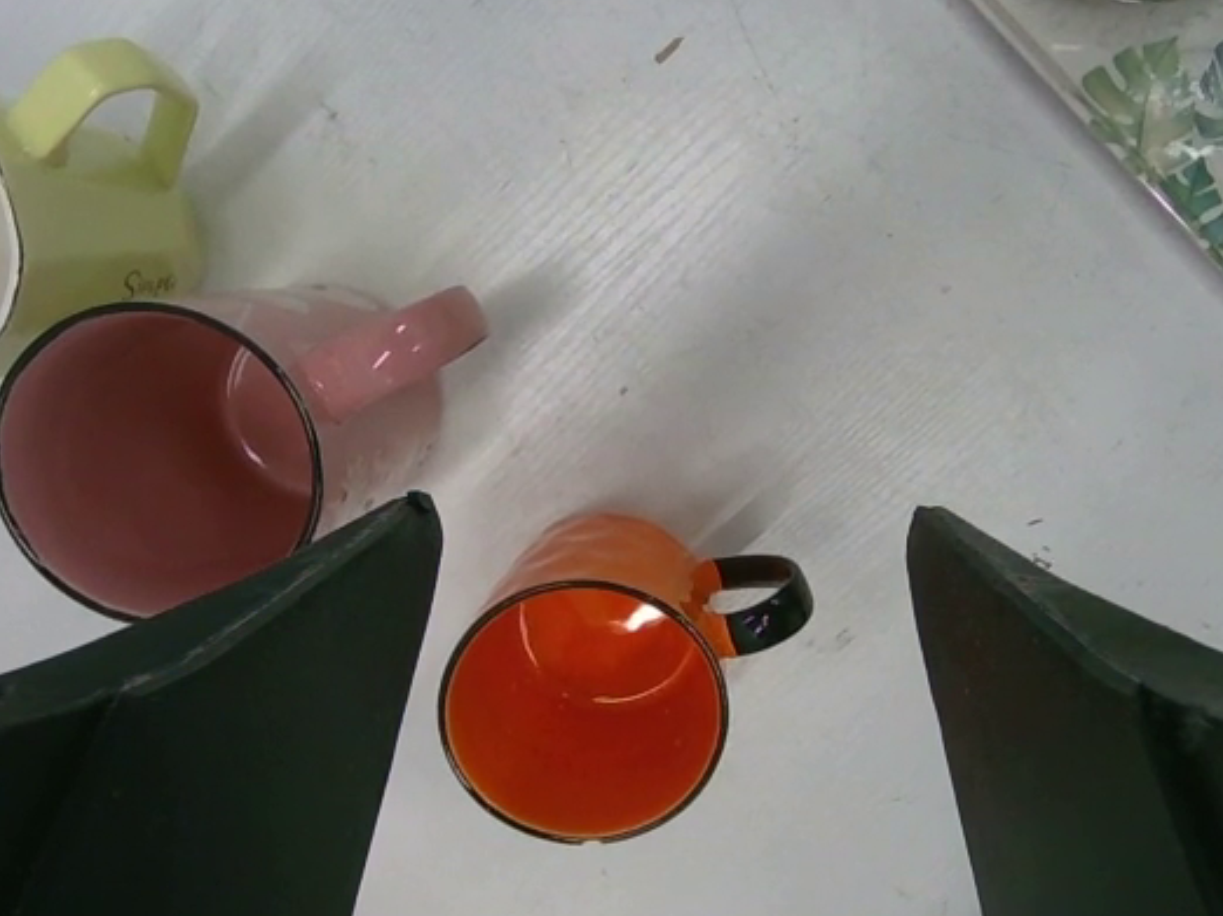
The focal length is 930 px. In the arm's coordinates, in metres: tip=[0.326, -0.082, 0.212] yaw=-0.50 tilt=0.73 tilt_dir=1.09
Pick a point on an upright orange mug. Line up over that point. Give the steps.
Upright orange mug: pixel (586, 701)
Spot straight below the gripper: (699, 382)
Gap right in the image ≈ -0.043 m
Gap up in the image ≈ -0.127 m
Image right, in the arm's axes = (cos(yaw), sin(yaw)) = (cos(-0.50), sin(-0.50)) = (0.878, -0.479)
Image up, in the arm's axes = (-sin(yaw), cos(yaw)) = (0.479, 0.878)
Move = gap right * image right + gap up * image up = -0.043 * (0.878, -0.479) + (-0.127) * (0.479, 0.878) = (-0.099, -0.091) m
Goal = tip + move = (0.326, -0.082) + (-0.099, -0.091) = (0.227, -0.173) m
Distance to move = sqrt((-0.099)^2 + (-0.091)^2) = 0.134 m
Lined up to begin with (within 0.02 m)? 0.134 >= 0.02, so no
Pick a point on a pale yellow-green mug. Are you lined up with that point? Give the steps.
Pale yellow-green mug: pixel (69, 183)
Spot straight below the gripper: (699, 382)
Gap right in the image ≈ -0.172 m
Gap up in the image ≈ 0.063 m
Image right, in the arm's axes = (cos(yaw), sin(yaw)) = (cos(-0.50), sin(-0.50)) = (0.878, -0.479)
Image up, in the arm's axes = (-sin(yaw), cos(yaw)) = (0.479, 0.878)
Move = gap right * image right + gap up * image up = -0.172 * (0.878, -0.479) + 0.063 * (0.479, 0.878) = (-0.121, 0.138) m
Goal = tip + move = (0.326, -0.082) + (-0.121, 0.138) = (0.205, 0.056) m
Distance to move = sqrt((-0.121)^2 + 0.138^2) = 0.184 m
Lined up (within 0.02 m)? 0.184 >= 0.02, so no
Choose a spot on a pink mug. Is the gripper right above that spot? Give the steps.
Pink mug: pixel (165, 450)
Spot straight below the gripper: (699, 382)
Gap right in the image ≈ -0.161 m
Gap up in the image ≈ -0.015 m
Image right, in the arm's axes = (cos(yaw), sin(yaw)) = (cos(-0.50), sin(-0.50)) = (0.878, -0.479)
Image up, in the arm's axes = (-sin(yaw), cos(yaw)) = (0.479, 0.878)
Move = gap right * image right + gap up * image up = -0.161 * (0.878, -0.479) + (-0.015) * (0.479, 0.878) = (-0.149, 0.064) m
Goal = tip + move = (0.326, -0.082) + (-0.149, 0.064) = (0.177, -0.018) m
Distance to move = sqrt((-0.149)^2 + 0.064^2) = 0.162 m
Lined up (within 0.02 m)? 0.162 >= 0.02, so no
